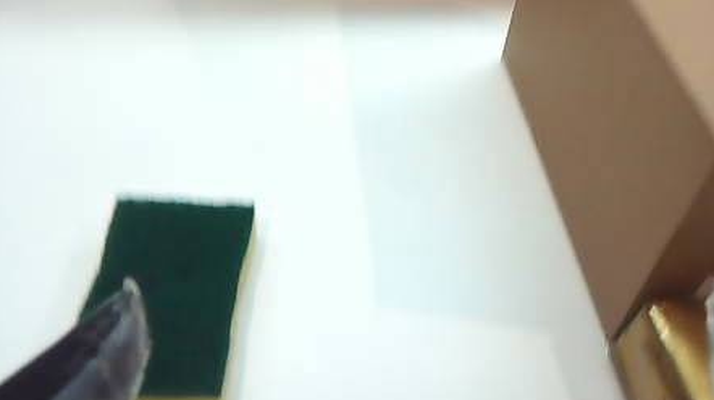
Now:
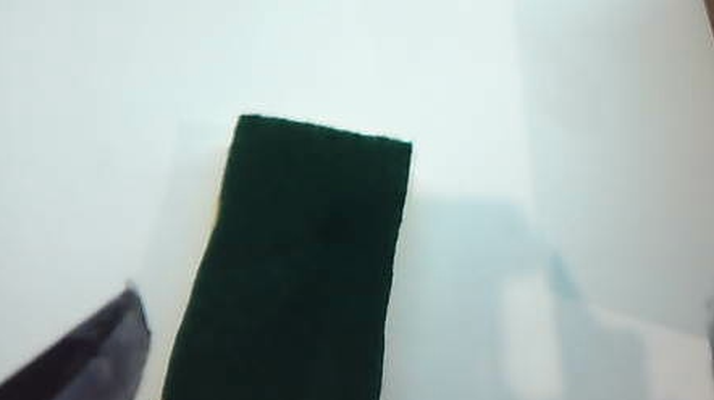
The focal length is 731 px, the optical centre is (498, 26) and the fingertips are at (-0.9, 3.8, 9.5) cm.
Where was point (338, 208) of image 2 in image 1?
[194, 254]
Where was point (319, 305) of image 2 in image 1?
[177, 318]
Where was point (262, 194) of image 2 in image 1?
[134, 249]
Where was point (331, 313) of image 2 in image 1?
[187, 322]
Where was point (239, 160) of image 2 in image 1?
[118, 228]
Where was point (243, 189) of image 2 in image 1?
[120, 247]
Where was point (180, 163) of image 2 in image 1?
[77, 249]
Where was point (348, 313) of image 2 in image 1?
[200, 321]
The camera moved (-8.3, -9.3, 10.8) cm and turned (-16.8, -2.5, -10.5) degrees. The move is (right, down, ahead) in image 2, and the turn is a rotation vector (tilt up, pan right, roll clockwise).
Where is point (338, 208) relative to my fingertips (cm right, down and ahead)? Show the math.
Same point in image 1: (194, 254)
Lens distortion: small
Without the rotation = (194, 254) rotated by (16.8, 2.5, 10.5) degrees = (225, -21)
Shift in y = -21 - 208 = -229 px
Pixels from centre = -21 - 26 = -47 px
Depth = (focal length × move down - pixels from centre × move ahead) / shift = (731 × (-9.3) - (-47) × 10.8) / (-229) = (-6798.3 - (-507.6)) / (-229) = -6290.7 / (-229) = 27.5 cm
Right of the camera = (x - centre x) × depth / focal length = (338 - 498) × 27.5 / 731 = -6.0 cm
Down from the camera = (y - centre y) × depth / focal length = (208 - 26) × 27.5 / 731 = 6.8 cm
From the fingertips = (right, down, depth) - fingertips = (-6.0, 6.8, 27.5) - (-0.9, 3.8, 9.5) = (-5.1, 3.0, 18.0) cm
Between the fingers? no
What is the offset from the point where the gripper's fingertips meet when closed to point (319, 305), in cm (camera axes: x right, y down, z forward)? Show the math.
Same point in image 1: (177, 318)
Lens distortion: small
Without the rotation = (177, 318) rotated by (16.8, 2.5, 10.5) degrees = (206, 33)
Shift in y = 33 - 305 = -272 px
Pixels from centre = 33 - 26 = 7 px
Depth = (focal length × move down - pixels from centre × move ahead) / shift = (731 × (-9.3) - 7 × 10.8) / (-272) = (-6798.3 - 75.6) / (-272) = -6873.9 / (-272) = 25.3 cm
Right of the camera = (x - centre x) × depth / focal length = (319 - 498) × 25.3 / 731 = -6.2 cm
Down from the camera = (y - centre y) × depth / focal length = (305 - 26) × 25.3 / 731 = 9.7 cm
From the fingertips = (right, down, depth) - fingertips = (-6.2, 9.7, 25.3) - (-0.9, 3.8, 9.5) = (-5.3, 5.9, 15.8) cm
Between the fingers? no
